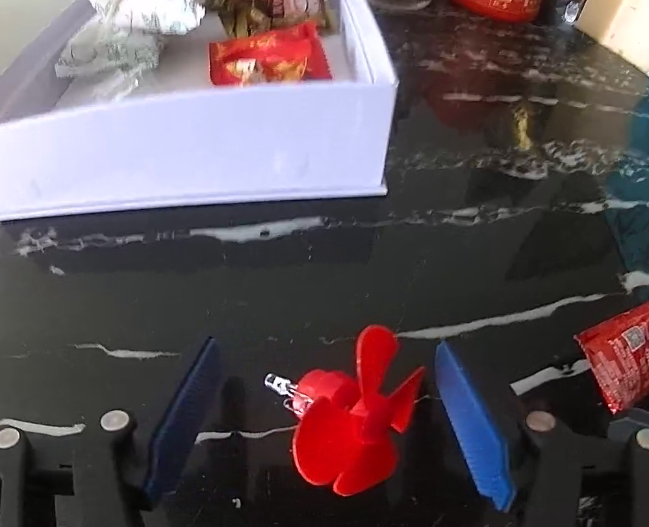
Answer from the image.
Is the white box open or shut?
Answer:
It's open.
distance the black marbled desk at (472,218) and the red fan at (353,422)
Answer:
115 millimeters.
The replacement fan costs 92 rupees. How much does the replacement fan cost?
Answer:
92 rupees
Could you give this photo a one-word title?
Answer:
Propeller
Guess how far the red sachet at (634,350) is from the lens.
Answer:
112 millimeters.
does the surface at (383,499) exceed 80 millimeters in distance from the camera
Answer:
Yes.
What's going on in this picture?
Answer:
A gripper with blue-padded fingers is positioned around a small red fan on a black marbled surface, with a white box of wrapped packets behind it.
